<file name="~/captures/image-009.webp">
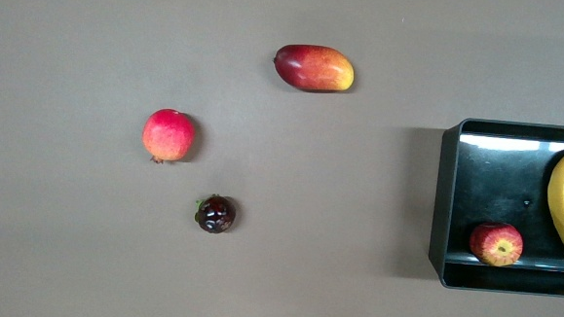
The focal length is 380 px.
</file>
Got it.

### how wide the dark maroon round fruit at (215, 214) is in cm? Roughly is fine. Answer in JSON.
{"estimate_cm": 6}

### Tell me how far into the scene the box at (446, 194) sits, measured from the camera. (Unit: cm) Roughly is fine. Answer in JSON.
{"estimate_cm": 56}

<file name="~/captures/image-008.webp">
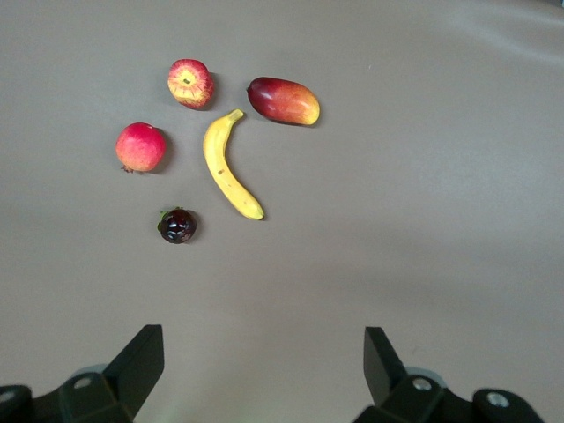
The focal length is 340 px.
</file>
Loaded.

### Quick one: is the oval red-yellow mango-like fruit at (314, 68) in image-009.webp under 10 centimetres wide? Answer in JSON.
{"estimate": true}

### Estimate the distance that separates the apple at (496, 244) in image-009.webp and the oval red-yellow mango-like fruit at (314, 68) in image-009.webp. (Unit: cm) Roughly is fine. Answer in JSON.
{"estimate_cm": 38}

